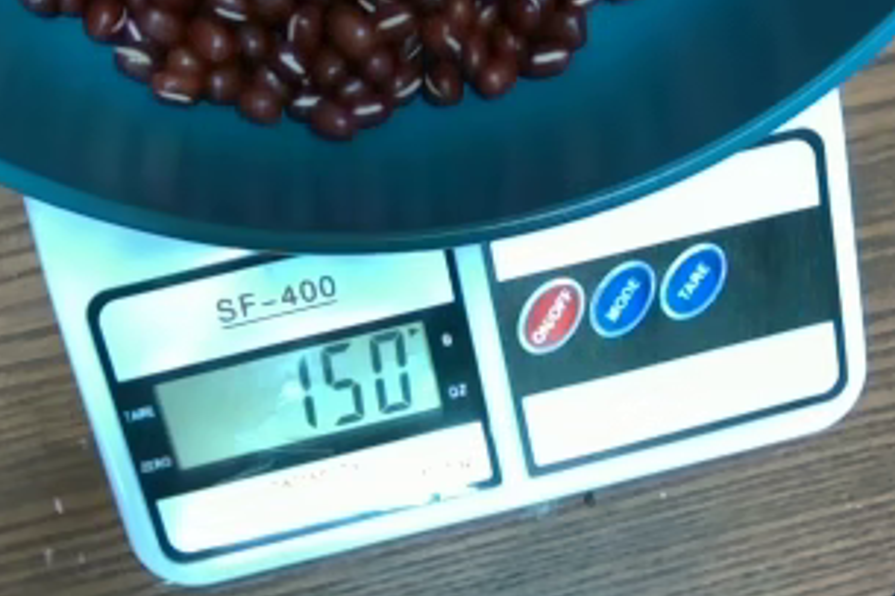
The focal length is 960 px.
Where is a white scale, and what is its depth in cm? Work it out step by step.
Pixel: (347, 400)
Endpoints: (84, 398), (858, 291)
Apparent span = sqrt((858 - 84)^2 + (398 - 291)^2) = 781 px
Real span ≈ 15.2 cm
Distance from the camera = focal length * real span / apparent span = 960 * 15.2 / 781 = 18.7 cm
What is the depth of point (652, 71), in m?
0.14
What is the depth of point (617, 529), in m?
0.21
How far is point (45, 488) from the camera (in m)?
0.20
